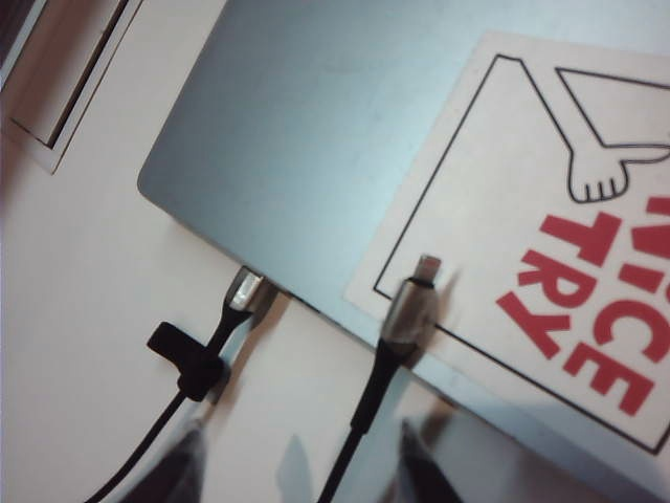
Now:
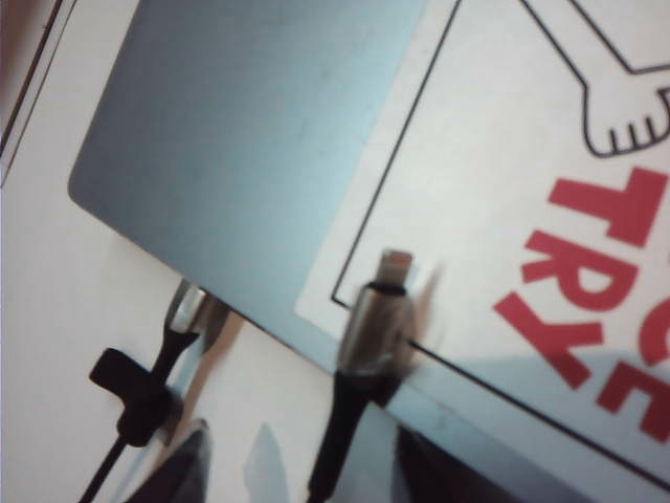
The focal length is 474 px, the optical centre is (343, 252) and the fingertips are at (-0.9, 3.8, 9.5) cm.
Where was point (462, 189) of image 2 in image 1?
[478, 215]
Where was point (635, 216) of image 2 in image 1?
[598, 245]
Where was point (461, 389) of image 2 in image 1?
[469, 357]
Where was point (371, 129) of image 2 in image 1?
[411, 164]
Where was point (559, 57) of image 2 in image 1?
[555, 128]
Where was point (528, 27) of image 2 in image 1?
[535, 104]
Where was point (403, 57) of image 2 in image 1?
[440, 113]
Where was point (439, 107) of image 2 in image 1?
[465, 155]
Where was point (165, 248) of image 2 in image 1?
[231, 240]
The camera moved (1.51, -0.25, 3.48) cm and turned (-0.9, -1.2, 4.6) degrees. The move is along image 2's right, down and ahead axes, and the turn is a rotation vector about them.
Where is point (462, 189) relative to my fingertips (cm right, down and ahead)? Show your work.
In image 1: (478, 215)
Lens distortion: small
Corrected for the turn = (478, 215) rotated by (0.9, 1.2, -4.6) degrees = (485, 196)
Parallax in x = 485 - 462 = 23 px
Pixels from centre = 485 - 343 = 142 px
Depth = (focal length · move right - pixels from centre · move ahead) / parallax = (474 · 1.51 - 142 · 3.48) / 23 = (715.74 - 494.16) / 23 = 221.58 / 23 = 9.6 cm
Right of the camera = (x - centre x) · depth / focal length = (462 - 343) · 9.6 / 474 = 2.4 cm
Down from the camera = (y - centre y) · depth / focal length = (189 - 252) · 9.6 / 474 = -1.3 cm
From the fingertips = (right, down, depth) - fingertips = (2.4, -1.3, 9.6) - (-0.9, 3.8, 9.5) = (3.3, -5.1, 0.1) cm
Between the fingers? no
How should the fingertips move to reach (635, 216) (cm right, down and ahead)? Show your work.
In image 1: (598, 245)
Lens distortion: small
Corrected for the turn = (598, 245) rotated by (0.9, 1.2, -4.6) degrees = (609, 216)
Parallax in x = 609 - 635 = -26 px
Pixels from centre = 609 - 343 = 266 px
Depth = (focal length · move right - pixels from centre · move ahead) / parallax = (474 · 1.51 - 266 · 3.48) / (-26) = (715.74 - 925.68) / (-26) = -209.94 / (-26) = 8.1 cm
Right of the camera = (x - centre x) · depth / focal length = (635 - 343) · 8.1 / 474 = 5.0 cm
Down from the camera = (y - centre y) · depth / focal length = (216 - 252) · 8.1 / 474 = -0.6 cm
From the fingertips = (right, down, depth) - fingertips = (5.0, -0.6, 8.1) - (-0.9, 3.8, 9.5) = (5.9, -4.4, -1.4) cm
Between the fingers? no
